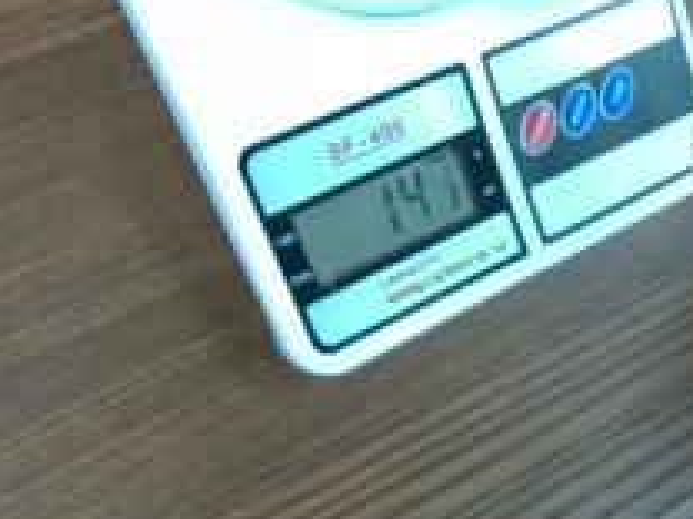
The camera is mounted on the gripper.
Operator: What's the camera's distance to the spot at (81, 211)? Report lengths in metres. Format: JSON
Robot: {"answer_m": 0.277}
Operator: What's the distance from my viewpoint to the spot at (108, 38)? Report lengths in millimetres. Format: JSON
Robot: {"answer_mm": 282}
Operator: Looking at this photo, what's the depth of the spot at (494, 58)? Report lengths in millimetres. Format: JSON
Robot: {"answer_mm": 292}
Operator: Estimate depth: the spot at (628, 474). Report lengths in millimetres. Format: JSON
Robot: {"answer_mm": 324}
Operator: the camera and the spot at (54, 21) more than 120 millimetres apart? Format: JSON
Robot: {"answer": true}
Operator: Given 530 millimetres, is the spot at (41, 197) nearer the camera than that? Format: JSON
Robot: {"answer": true}
